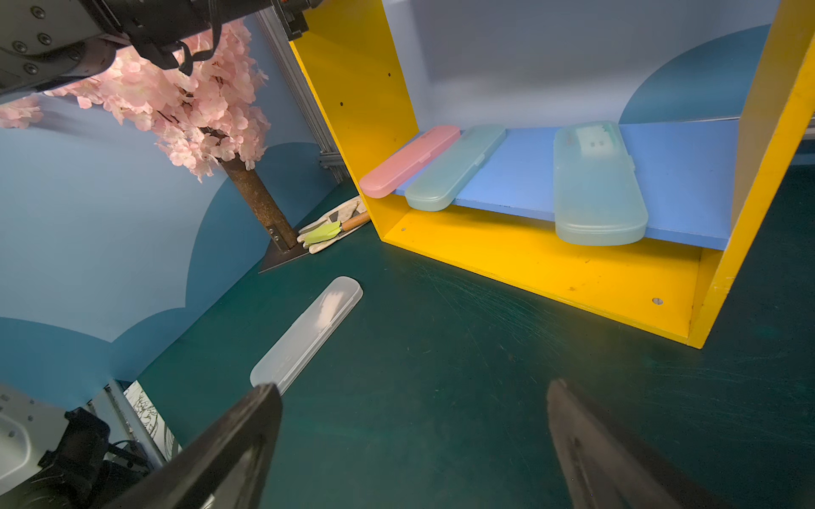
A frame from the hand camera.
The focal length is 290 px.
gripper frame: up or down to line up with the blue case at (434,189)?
Down.
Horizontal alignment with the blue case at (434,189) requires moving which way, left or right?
Right.
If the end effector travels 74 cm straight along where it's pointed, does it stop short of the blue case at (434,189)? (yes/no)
No.
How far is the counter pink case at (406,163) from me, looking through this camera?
Around 50.0 cm.
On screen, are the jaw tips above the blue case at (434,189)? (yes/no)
No.
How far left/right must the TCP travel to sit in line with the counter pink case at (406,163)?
Left: 1.2 cm.
